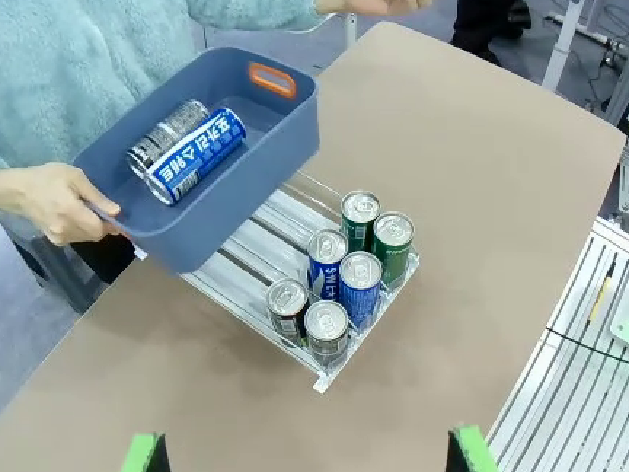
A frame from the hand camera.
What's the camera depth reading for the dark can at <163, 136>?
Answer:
~64.1 cm
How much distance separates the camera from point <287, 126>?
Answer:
~60.2 cm
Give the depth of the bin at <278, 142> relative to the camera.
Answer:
~60.5 cm
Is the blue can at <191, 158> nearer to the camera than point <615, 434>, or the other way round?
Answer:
the blue can at <191, 158>
